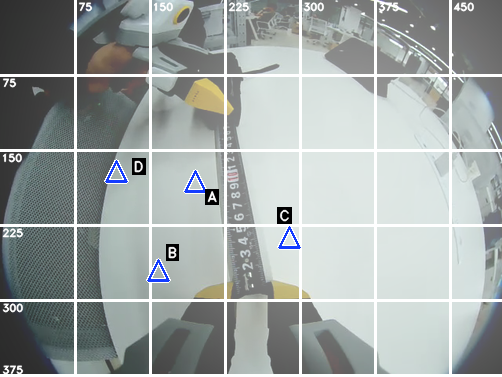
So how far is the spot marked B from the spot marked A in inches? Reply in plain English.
I get 3.7 inches.
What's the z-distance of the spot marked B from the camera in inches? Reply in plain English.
I'd estimate 5.0 inches.
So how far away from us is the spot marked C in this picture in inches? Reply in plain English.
Looks like 5.4 inches.
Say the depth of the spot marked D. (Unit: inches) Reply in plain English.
Looks like 6.7 inches.
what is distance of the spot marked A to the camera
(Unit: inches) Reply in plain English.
It's roughly 6.3 inches from the lens.
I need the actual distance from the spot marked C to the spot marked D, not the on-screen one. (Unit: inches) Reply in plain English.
My estimate is 9.2 inches.
